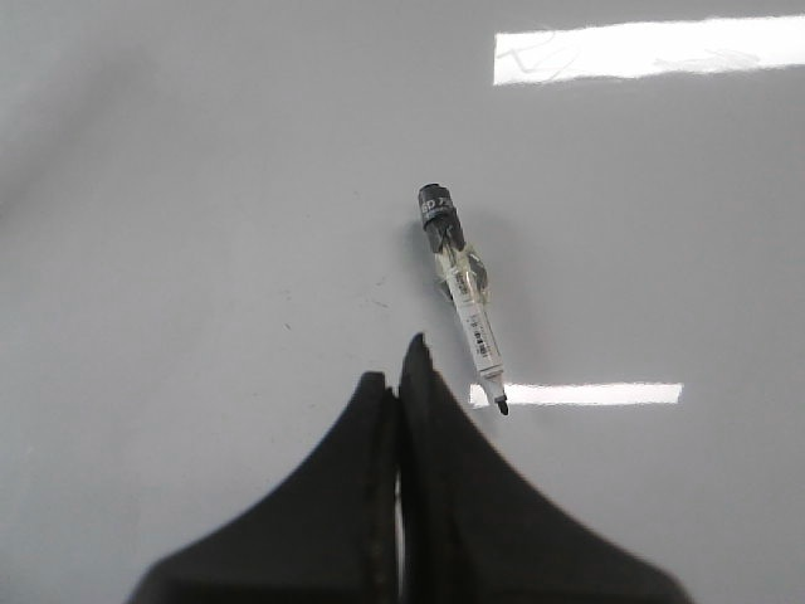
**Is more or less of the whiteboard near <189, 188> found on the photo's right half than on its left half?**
Less

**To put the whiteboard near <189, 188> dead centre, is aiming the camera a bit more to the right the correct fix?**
No

